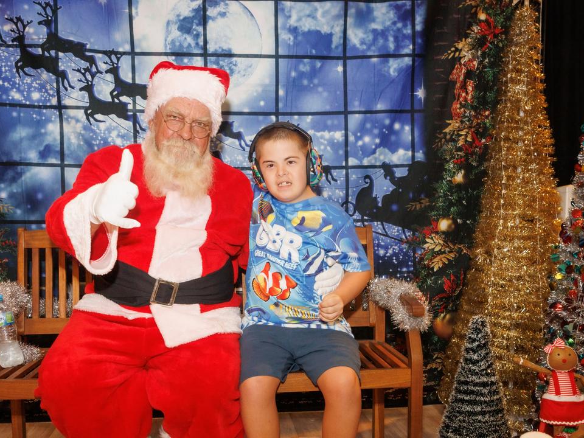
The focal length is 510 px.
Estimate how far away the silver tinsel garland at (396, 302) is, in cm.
259.4
